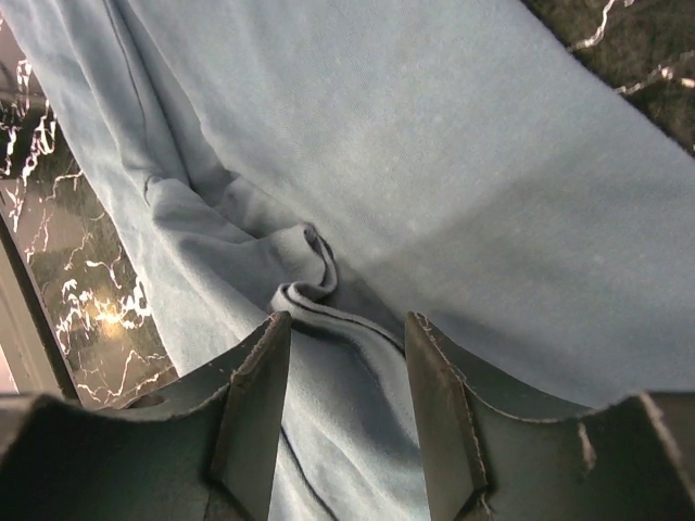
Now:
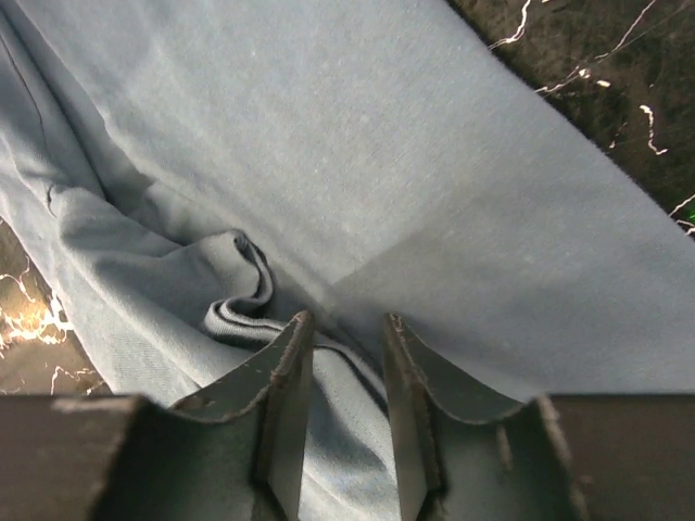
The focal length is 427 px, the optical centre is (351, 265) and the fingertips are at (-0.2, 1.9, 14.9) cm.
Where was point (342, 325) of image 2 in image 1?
[399, 319]
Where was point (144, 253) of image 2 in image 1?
[223, 239]
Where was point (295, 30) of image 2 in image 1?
[378, 37]
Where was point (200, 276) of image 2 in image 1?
[269, 266]
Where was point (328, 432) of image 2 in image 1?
[381, 426]
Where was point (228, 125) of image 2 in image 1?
[309, 126]
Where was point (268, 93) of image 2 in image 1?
[348, 97]
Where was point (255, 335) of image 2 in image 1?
[316, 321]
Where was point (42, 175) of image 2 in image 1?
[142, 168]
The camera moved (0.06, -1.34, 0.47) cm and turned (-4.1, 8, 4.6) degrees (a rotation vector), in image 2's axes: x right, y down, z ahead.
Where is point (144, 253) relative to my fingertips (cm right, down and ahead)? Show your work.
Same point in image 1: (223, 239)
Lens distortion: small
Without the rotation = (223, 239) rotated by (4.1, -8, -4.6) degrees = (151, 219)
Parallax in y = 219 − 253 = -34 px
Pixels from centre = 219 − 265 = -46 px
Depth = (focal length × move down − pixels from centre × move ahead) / parallax = (427 × (-1.34) − (-46) × 0.47) / (-34) = (-572.18 − (-21.62)) / (-34) = -550.56 / (-34) = 16.2 cm
Right of the camera = (x − centre x) × depth / focal length = (144 − 351) × 16.2 / 427 = -7.9 cm
Down from the camera = (y − centre y) × depth / focal length = (253 − 265) × 16.2 / 427 = -0.5 cm
Offset = (right, down, depth) − fingertips = (-7.9, -0.5, 16.2) − (-0.2, 1.9, 14.9) = (-7.7, -2.4, 1.3) cm
Between the fingers? no
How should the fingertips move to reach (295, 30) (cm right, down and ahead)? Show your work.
Same point in image 1: (378, 37)
Lens distortion: small
Without the rotation = (378, 37) rotated by (4.1, -8, -4.6) degrees = (298, -4)
Parallax in y = -4 − 30 = -34 px
Pixels from centre = -4 − 265 = -269 px
Depth = (focal length × move down − pixels from centre × move ahead) / parallax = (427 × (-1.34) − (-269) × 0.47) / (-34) = (-572.18 − (-126.43)) / (-34) = -445.75 / (-34) = 13.1 cm
Right of the camera = (x − centre x) × depth / focal length = (295 − 351) × 13.1 / 427 = -1.7 cm
Down from the camera = (y − centre y) × depth / focal length = (30 − 265) × 13.1 / 427 = -7.2 cm
Offset = (right, down, depth) − fingertips = (-1.7, -7.2, 13.1) − (-0.2, 1.9, 14.9) = (-1.5, -9.1, -1.8) cm
Between the fingers? no
